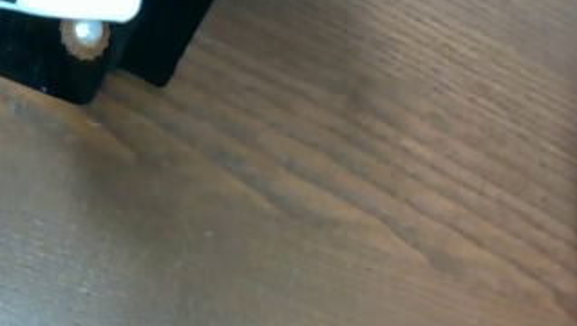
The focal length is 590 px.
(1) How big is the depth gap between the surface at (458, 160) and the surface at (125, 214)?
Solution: Approx. 6.1 cm
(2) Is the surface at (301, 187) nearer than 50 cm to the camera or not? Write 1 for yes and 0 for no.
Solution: 1
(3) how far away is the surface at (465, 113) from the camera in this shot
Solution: Approx. 33.6 cm
